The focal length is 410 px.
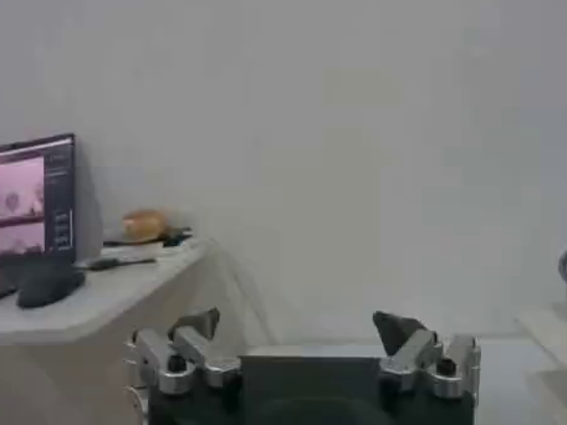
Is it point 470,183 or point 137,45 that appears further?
point 137,45

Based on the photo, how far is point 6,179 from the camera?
0.83 metres

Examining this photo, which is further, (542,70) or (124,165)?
(124,165)

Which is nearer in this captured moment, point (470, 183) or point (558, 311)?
point (558, 311)

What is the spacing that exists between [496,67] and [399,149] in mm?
180

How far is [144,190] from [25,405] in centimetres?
65.7

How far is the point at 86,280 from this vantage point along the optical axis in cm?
63.7

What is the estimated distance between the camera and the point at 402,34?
25.24 inches

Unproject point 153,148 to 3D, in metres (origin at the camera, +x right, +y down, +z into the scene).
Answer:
(-0.250, -0.123, 0.787)

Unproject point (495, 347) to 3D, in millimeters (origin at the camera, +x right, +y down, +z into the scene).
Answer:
(329, 210, 635)

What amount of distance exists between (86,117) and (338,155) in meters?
0.51

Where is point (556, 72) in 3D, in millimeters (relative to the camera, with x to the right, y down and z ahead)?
(391, -200, 589)

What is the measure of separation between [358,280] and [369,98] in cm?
30.7

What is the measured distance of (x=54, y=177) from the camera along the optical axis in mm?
799

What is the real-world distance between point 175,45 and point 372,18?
35.0cm

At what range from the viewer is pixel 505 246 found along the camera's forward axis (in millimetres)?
646

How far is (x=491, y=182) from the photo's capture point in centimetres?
63.8

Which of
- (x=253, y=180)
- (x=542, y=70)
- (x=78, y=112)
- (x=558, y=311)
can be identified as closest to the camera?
(x=558, y=311)

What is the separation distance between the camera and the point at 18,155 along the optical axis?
82.9 cm

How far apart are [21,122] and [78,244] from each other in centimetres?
28.6

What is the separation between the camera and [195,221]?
2.572ft

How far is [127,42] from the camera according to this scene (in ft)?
2.53

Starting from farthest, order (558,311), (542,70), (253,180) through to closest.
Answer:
(253,180)
(542,70)
(558,311)
